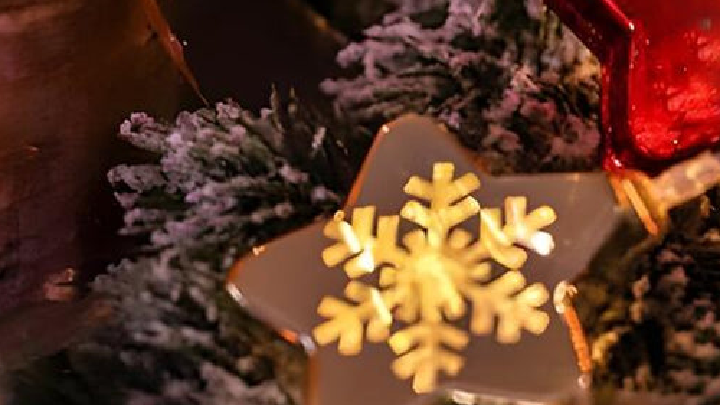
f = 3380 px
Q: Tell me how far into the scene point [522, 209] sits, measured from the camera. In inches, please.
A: It's 17.2 in away.
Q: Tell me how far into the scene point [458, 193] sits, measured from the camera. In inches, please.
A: It's 17.2 in away.
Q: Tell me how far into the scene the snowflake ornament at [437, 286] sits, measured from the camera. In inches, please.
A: It's 17.0 in away.
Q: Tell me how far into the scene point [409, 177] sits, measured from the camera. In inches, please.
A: It's 17.3 in away.
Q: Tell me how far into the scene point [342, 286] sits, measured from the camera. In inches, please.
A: It's 17.0 in away.
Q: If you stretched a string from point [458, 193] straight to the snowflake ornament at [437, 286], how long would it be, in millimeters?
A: I'd say 13 mm.
